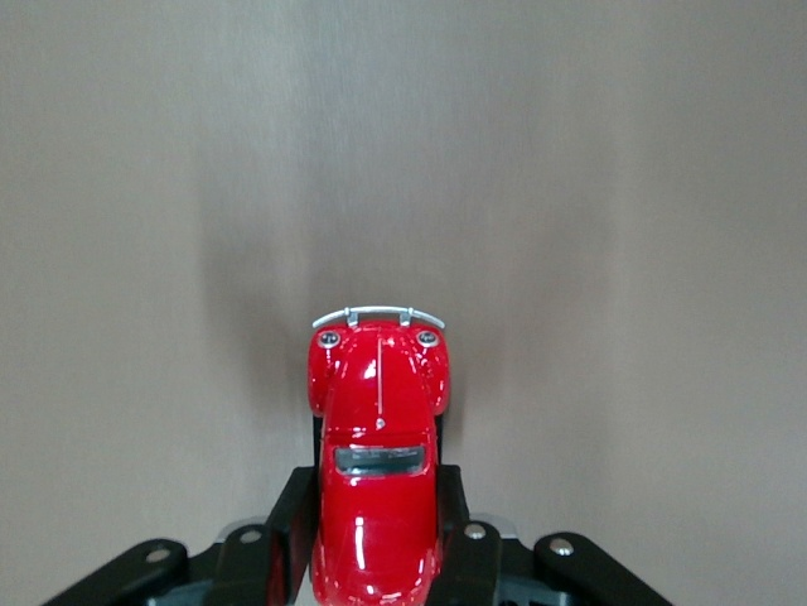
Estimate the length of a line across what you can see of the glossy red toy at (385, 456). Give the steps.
Actual size ≈ 3.4 cm
Edge pixels: (319, 456), (438, 456)
Size in the image = 438 - 319 = 119 px
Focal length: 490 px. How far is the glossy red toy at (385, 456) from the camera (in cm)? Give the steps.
Distance from the camera = focal length · actual size / size in the image = 490 · 3.4 / 119 = 14.0 cm
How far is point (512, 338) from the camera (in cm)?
17.4
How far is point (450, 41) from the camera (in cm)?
16.2
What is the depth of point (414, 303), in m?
0.17
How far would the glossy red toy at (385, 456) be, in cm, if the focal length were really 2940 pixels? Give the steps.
Distance from the camera = focal length · actual size / size in the image = 2940 · 3.4 / 119 = 84.0 cm
